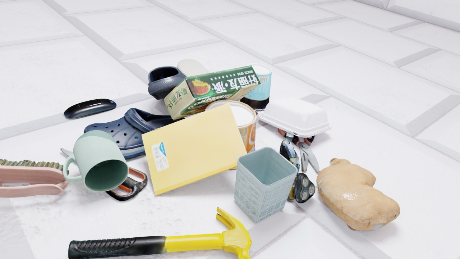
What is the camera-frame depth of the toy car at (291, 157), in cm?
78.2
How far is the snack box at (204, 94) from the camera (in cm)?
84.1
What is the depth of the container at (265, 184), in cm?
64.9
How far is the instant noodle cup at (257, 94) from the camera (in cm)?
99.7
